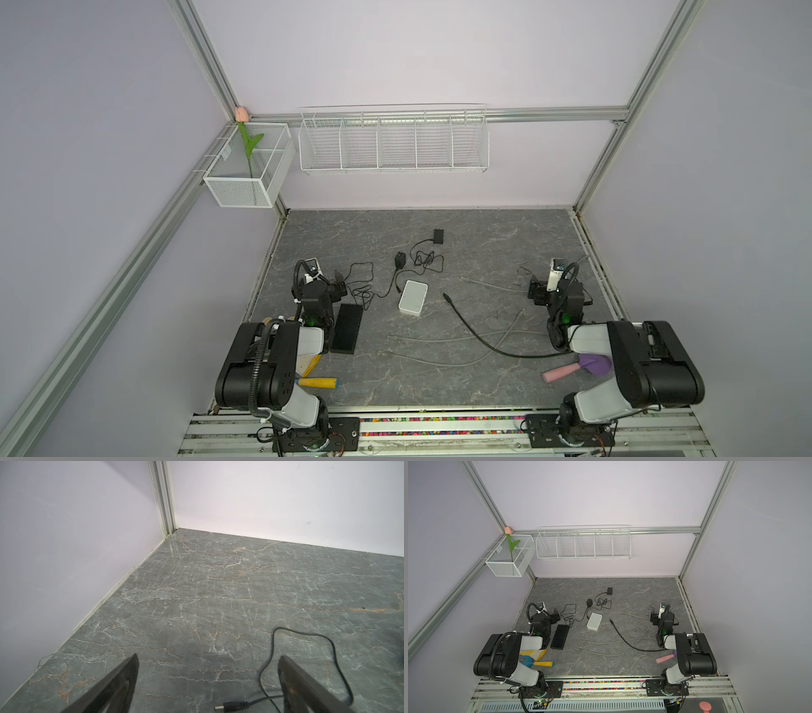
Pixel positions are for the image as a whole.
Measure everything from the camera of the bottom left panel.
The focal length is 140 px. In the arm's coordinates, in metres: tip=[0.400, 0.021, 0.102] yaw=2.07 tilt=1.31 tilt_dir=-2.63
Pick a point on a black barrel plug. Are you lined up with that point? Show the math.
Black barrel plug: pixel (231, 705)
Spot straight below the gripper: (204, 701)
Error right in the picture: about 0.029 m
Error up in the picture: about -0.003 m
Picture right, in the arm's axes = (cos(yaw), sin(yaw)) = (cos(2.07), sin(2.07)) = (-0.479, 0.878)
Picture up, in the arm's axes = (-sin(yaw), cos(yaw)) = (-0.878, -0.479)
Move = error right * picture right + error up * picture up = 0.029 * (-0.479, 0.878) + (-0.003) * (-0.878, -0.479) = (-0.011, 0.027) m
Goal = tip + move = (0.400, 0.021) + (-0.011, 0.027) = (0.389, 0.048) m
Length of the move = sqrt((-0.011)^2 + 0.027^2) = 0.029 m
Lined up (within 0.02 m)? 0.029 >= 0.02, so no
